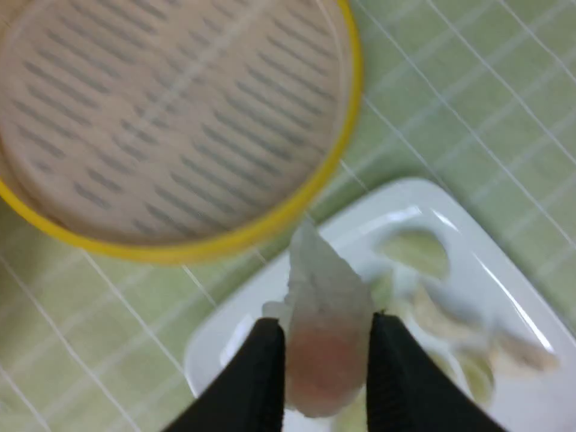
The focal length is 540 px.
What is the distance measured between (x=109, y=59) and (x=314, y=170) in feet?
0.55

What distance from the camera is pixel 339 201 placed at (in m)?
0.42

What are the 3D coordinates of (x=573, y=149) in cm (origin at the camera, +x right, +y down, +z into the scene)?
(22.9, -5.3, 42.7)

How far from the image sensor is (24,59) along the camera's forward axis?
395 mm

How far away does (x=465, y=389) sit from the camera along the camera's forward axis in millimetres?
390

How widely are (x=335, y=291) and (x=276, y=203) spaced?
10.36 inches

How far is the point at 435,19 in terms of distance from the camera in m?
0.44

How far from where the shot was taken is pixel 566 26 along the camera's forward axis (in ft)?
1.45

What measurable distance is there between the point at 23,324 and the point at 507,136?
39.2 cm

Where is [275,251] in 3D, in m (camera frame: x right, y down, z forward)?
(-0.009, 0.027, 0.409)

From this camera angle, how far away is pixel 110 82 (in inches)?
15.77

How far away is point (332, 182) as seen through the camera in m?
0.42

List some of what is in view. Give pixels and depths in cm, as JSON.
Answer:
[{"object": "dumpling", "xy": [325, 360], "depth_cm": 12.3}]

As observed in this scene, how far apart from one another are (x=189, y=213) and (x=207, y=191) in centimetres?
2.0

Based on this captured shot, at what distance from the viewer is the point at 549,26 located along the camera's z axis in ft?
1.45
